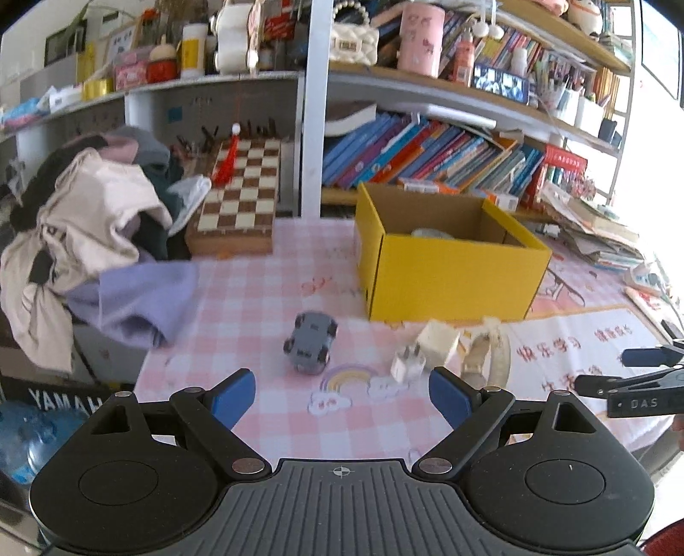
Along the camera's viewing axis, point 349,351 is 13.9 in out.
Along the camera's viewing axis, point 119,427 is 2.9 in out.
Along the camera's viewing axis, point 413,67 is 19.8 in out.
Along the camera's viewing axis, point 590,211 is 24.2 in out.
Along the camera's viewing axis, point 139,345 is 12.2 in out.
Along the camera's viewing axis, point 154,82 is 18.7 in out.
